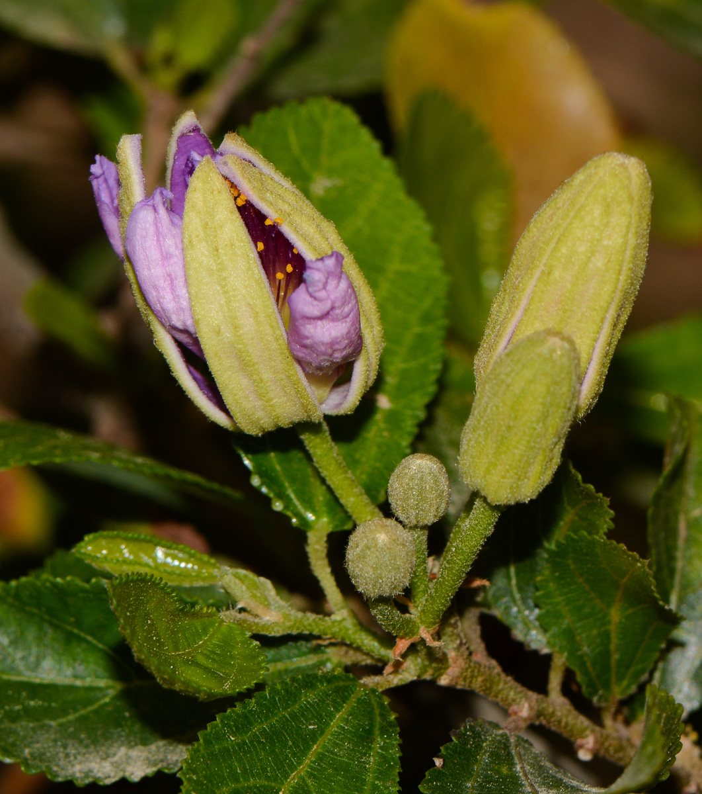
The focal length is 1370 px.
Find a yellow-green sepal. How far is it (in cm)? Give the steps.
Pixel: (155, 325)
Opposite edges: (121, 137), (217, 423)
Apparent span = √((217 - 121)² + (423 - 137)²) = 302 px
True span ≈ 1.6 cm
Distance = focal length × true span / apparent span = 1370 × 1.6 / 302 = 7.3 cm
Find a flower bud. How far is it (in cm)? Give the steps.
Pixel: (240, 281)
Opposite edges: (128, 135), (340, 412)
Apparent span = √((340 - 128)² + (412 - 135)²) = 349 px
True span ≈ 1.8 cm
Distance = focal length × true span / apparent span = 1370 × 1.8 / 349 = 7.1 cm
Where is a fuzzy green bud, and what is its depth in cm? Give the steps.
Pixel: (578, 270)
Opposite edges: (480, 382), (627, 155)
Apparent span = √((627 - 480)² + (382 - 155)²) = 270 px
True span ≈ 1.4 cm
Distance = focal length × true span / apparent span = 1370 × 1.4 / 270 = 7.1 cm
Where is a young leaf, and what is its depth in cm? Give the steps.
Pixel: (384, 264)
Opposite edges: (326, 99), (381, 496)
Apparent span = √((381 - 326)² + (496 - 99)²) = 401 px
True span ≈ 2.7 cm
Distance = focal length × true span / apparent span = 1370 × 2.7 / 401 = 9.2 cm
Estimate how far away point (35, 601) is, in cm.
8.7
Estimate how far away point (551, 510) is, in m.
0.09
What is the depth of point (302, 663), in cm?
8.4
